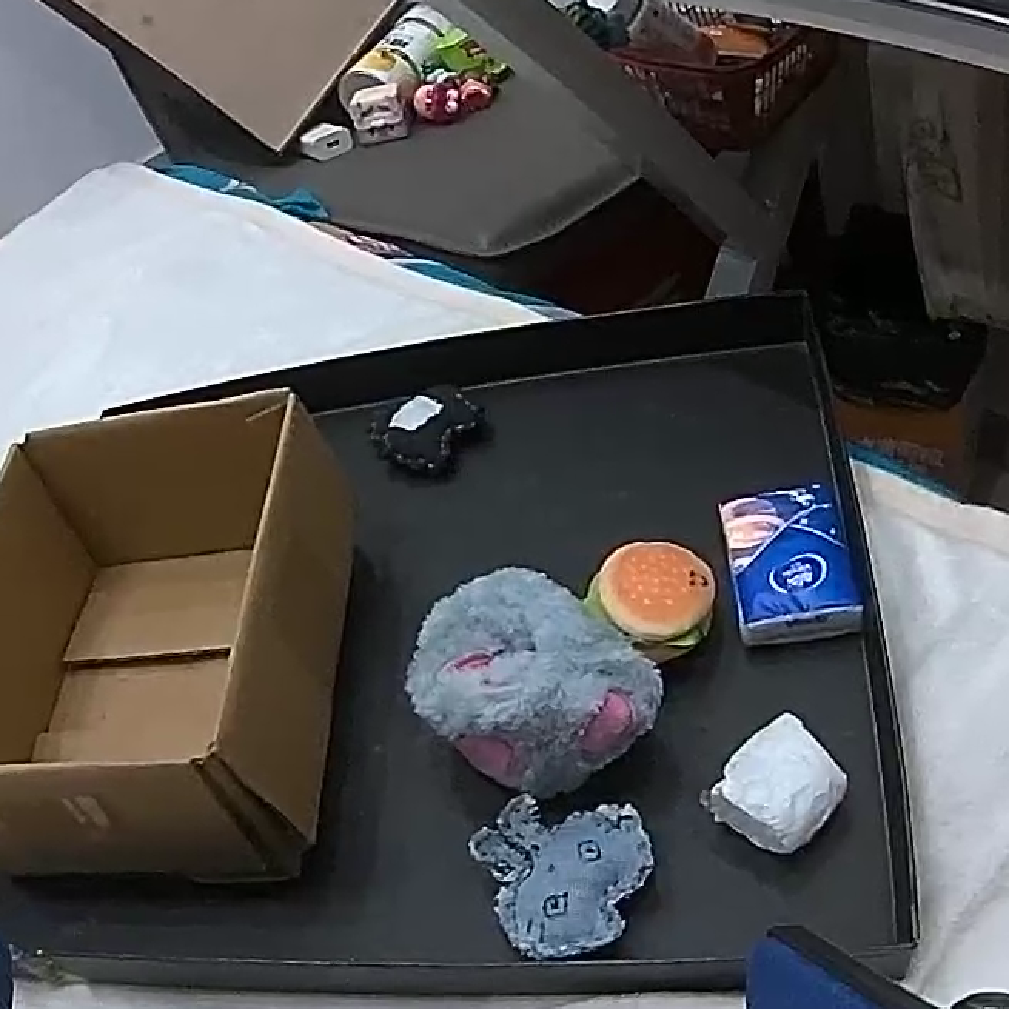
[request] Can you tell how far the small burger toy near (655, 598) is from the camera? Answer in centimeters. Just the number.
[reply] 45.7
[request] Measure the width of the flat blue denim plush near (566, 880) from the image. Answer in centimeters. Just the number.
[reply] 6.1
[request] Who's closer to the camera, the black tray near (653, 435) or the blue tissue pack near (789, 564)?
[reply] blue tissue pack
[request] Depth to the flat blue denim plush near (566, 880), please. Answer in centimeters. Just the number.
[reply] 41.2
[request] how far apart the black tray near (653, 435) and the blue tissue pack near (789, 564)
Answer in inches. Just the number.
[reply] 5.0
